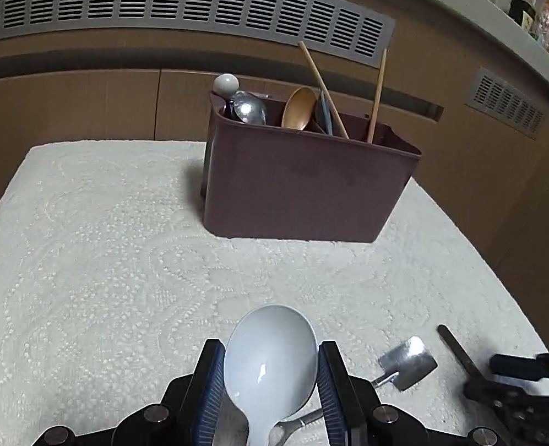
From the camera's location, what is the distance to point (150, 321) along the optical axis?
20.5cm

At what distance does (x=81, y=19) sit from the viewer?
0.291 meters

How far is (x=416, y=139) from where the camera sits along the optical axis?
0.529 meters

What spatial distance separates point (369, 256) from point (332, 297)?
7.7cm

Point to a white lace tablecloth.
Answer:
[91,272]

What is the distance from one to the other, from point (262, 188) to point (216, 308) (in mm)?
100

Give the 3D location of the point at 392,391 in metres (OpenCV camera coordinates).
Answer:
(0.083, 0.114, 0.203)

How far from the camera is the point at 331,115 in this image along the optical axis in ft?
1.028

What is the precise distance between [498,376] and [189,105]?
45.3 cm

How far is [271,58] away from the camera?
394 millimetres

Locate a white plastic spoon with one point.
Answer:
[267,371]

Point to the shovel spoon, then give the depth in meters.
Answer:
[407, 365], 0.224 meters

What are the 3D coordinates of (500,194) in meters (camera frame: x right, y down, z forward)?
(0.545, -0.084, 0.689)

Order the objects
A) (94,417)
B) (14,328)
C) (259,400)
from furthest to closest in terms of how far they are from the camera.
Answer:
(14,328) > (94,417) > (259,400)

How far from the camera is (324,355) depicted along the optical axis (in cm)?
10.8

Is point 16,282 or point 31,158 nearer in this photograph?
point 16,282

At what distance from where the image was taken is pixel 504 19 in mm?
380

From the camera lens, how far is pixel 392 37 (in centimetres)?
40.7

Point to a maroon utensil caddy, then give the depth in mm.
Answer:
(301,179), 270 mm

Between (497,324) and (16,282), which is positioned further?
(497,324)

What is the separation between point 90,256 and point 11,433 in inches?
5.80
